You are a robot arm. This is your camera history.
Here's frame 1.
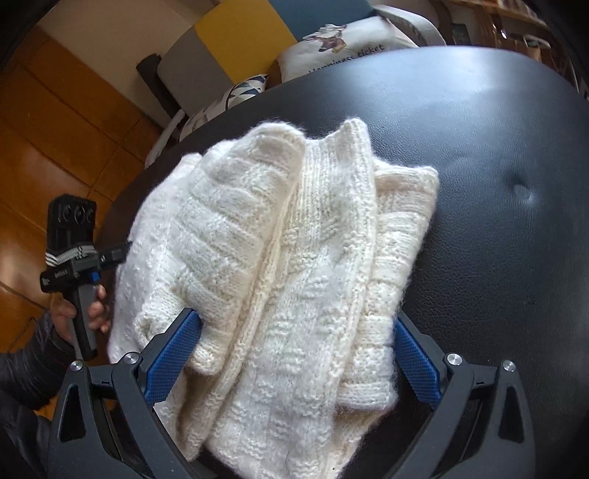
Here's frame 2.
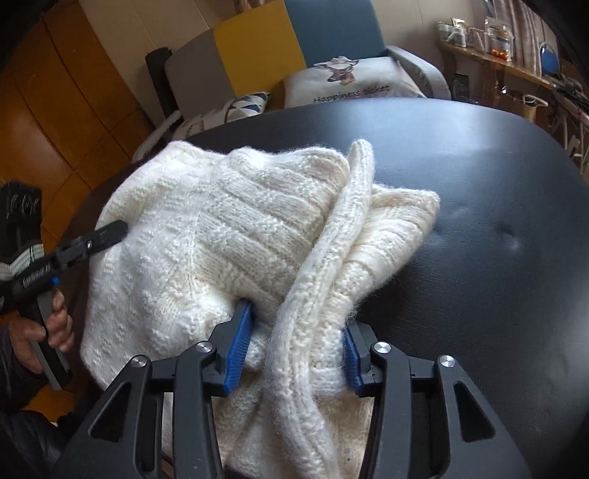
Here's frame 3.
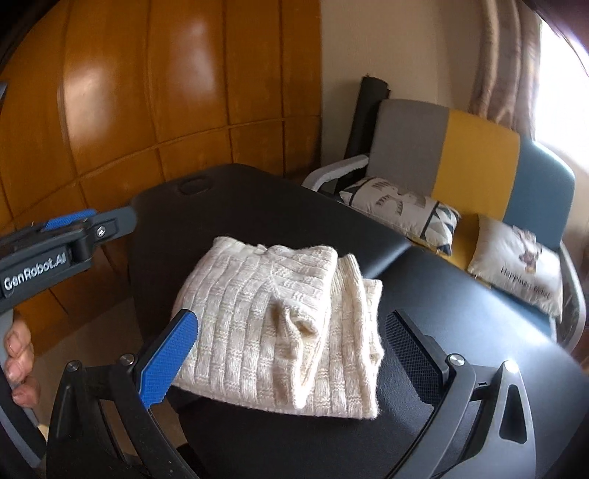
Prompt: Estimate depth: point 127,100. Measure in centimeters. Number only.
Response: 59.9

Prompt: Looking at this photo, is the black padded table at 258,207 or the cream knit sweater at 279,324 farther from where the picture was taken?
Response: black padded table

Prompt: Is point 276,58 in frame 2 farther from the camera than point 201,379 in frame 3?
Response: Yep.

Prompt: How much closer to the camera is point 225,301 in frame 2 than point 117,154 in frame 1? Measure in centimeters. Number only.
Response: 102.4

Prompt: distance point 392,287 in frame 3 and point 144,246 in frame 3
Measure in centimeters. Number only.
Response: 53.3

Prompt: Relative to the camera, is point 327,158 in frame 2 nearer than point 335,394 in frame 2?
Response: Nope.

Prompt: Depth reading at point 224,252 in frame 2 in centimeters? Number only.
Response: 12.5

